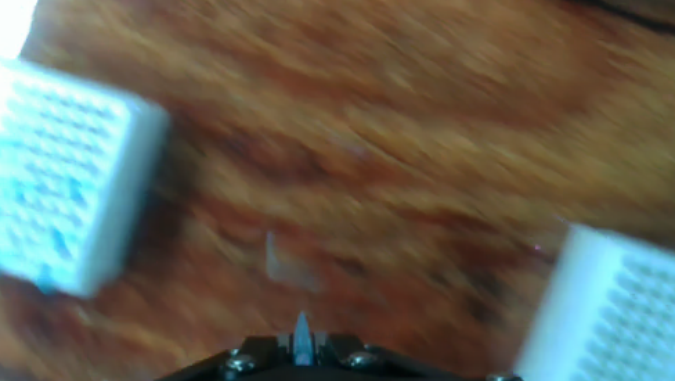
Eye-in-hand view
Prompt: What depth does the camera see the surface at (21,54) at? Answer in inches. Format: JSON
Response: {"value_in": 15.8}

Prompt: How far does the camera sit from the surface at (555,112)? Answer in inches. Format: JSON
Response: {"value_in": 15.8}

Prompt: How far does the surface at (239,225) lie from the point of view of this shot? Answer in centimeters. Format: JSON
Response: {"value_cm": 41.1}

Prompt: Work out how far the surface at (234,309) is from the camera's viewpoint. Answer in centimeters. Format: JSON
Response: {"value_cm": 41.7}

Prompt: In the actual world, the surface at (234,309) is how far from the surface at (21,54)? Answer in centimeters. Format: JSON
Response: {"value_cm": 21.8}

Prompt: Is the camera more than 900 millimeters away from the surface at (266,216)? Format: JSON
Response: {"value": false}

